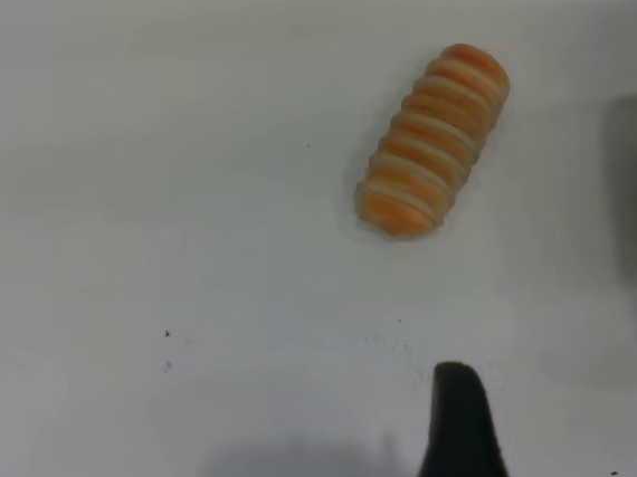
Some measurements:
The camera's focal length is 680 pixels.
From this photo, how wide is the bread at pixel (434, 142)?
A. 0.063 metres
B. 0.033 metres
A.
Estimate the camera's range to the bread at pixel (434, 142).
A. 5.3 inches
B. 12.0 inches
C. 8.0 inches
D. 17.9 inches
D.
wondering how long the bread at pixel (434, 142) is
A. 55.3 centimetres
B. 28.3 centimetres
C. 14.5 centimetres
C.
